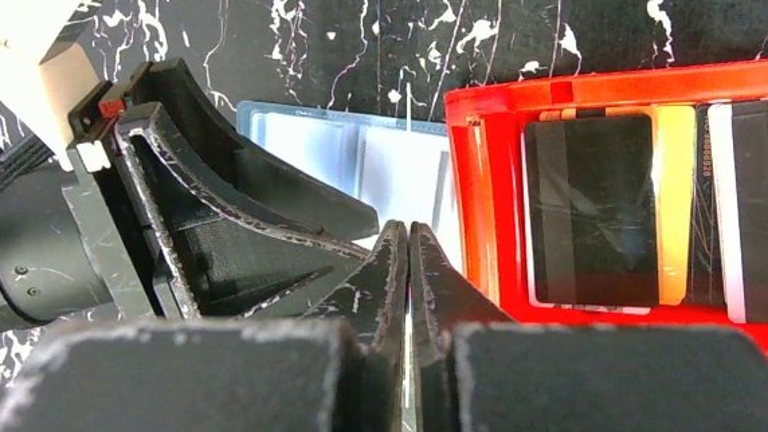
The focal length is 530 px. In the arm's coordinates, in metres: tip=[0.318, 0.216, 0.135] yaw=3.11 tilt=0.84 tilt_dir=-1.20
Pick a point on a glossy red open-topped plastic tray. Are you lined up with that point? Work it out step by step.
Glossy red open-topped plastic tray: pixel (493, 231)
Spot straight below the gripper: (488, 195)
Offset right in the image: about 0.002 m
Offset up in the image: about -0.016 m
Image right, in the arm's axes = (cos(yaw), sin(yaw)) = (cos(3.11), sin(3.11)) = (-1.000, 0.032)
Image up, in the arm's axes = (-sin(yaw), cos(yaw)) = (-0.032, -1.000)
Move = offset right * image right + offset up * image up = 0.002 * (-1.000, 0.032) + (-0.016) * (-0.032, -1.000) = (-0.001, 0.016) m
New position = tip + move = (0.318, 0.216) + (-0.001, 0.016) = (0.317, 0.232) m
Distance to move = sqrt((-0.001)^2 + 0.016^2) = 0.016 m
Lined up (within 0.02 m)? 0.016 < 0.02, so yes
